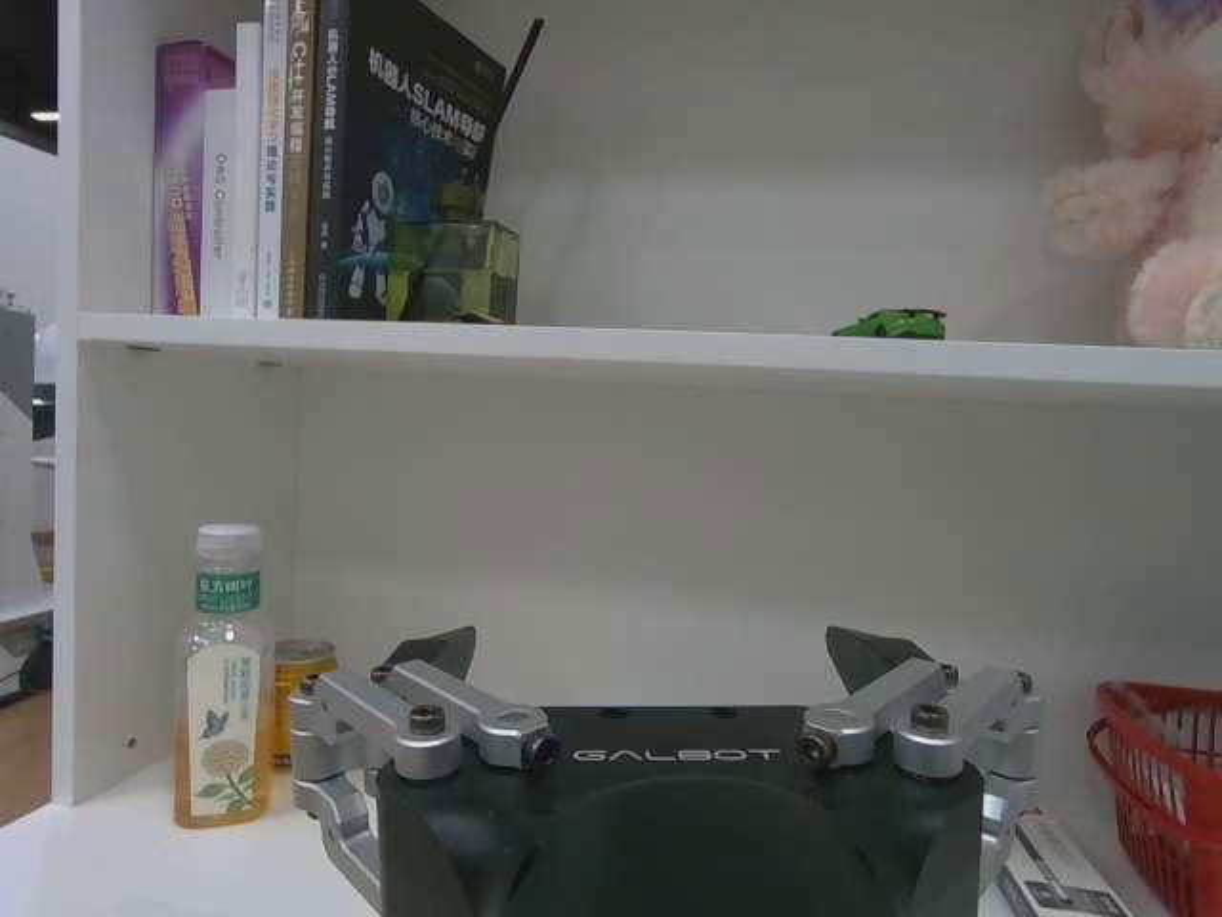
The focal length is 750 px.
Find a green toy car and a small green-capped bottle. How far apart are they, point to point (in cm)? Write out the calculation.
Green toy car: at (888, 325), depth: about 42.6 cm
Small green-capped bottle: at (226, 673), depth: about 50.0 cm
Gap across the image: about 47.0 cm
Depth gap = 50.0 - 42.6 = 7.4 cm
Straight-line distance = sqrt(gap across the image^2 + depth gap^2) = sqrt(47.0^2 + 7.4^2) = 47.6 cm
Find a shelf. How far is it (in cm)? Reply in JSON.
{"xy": [631, 354], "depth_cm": 41.7}
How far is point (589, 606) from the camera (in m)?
0.677
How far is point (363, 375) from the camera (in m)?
0.714
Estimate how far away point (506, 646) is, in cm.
69.6
